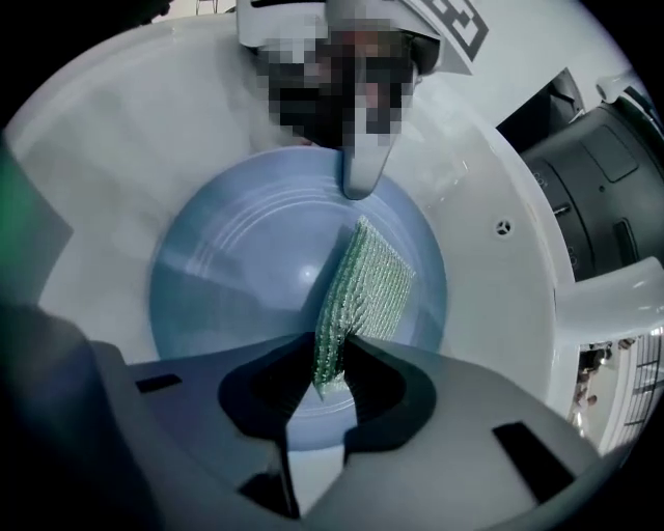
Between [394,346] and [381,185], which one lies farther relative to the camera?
[381,185]

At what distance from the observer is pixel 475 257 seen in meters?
0.138

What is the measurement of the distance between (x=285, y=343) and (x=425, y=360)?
0.071 meters

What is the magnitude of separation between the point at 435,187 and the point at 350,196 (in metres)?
0.161

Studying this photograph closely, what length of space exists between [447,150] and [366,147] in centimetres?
17.4

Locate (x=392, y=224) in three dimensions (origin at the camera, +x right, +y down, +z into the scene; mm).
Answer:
(63, -36, 152)

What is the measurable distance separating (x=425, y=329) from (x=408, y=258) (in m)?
0.081

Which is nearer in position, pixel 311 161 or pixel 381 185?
pixel 311 161

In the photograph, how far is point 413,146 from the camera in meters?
0.162

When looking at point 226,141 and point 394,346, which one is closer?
point 394,346

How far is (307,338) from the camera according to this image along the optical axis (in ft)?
0.301

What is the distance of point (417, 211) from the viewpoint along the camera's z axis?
0.148 metres

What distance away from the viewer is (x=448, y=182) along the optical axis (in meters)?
0.181

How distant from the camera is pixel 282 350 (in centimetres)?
7.1

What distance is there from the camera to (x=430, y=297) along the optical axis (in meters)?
0.156

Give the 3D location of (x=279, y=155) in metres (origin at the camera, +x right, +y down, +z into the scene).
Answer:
(-0.036, -0.074, 0.095)

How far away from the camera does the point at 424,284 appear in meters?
0.159

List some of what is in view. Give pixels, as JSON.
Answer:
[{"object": "plate", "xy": [233, 281]}, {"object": "scrubber", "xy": [368, 279]}]
